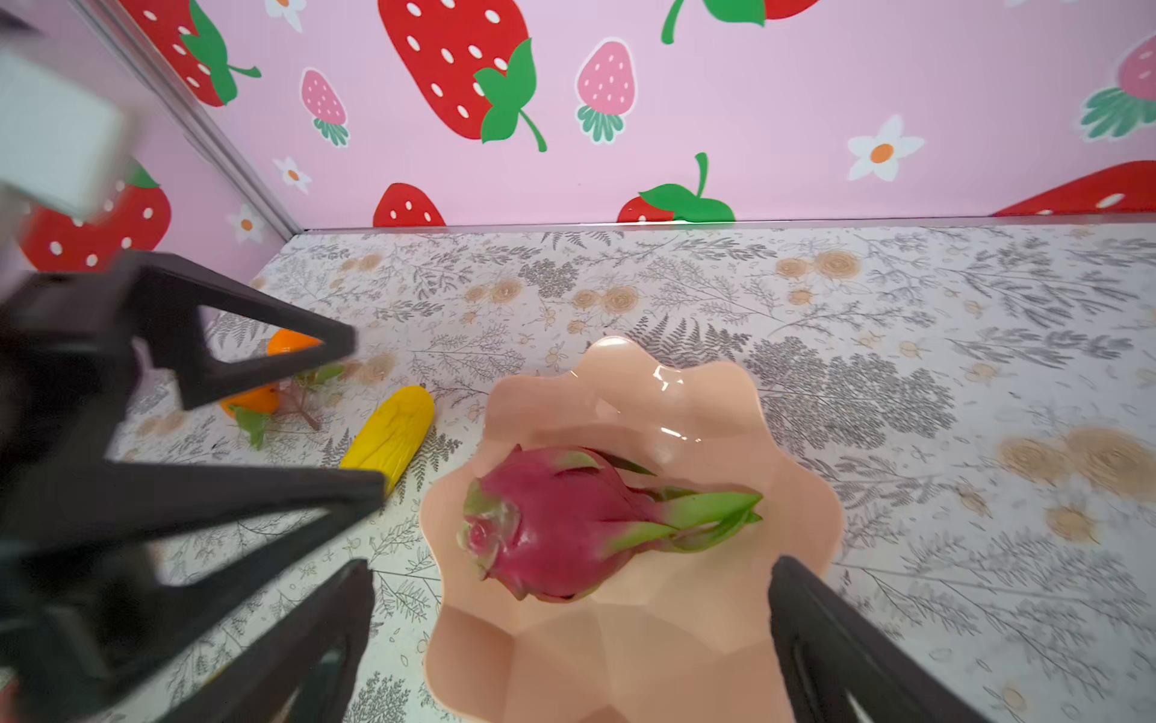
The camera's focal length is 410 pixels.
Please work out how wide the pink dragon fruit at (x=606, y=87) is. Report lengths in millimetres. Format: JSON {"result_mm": 65}
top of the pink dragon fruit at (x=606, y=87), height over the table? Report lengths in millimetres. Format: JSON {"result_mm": 174}
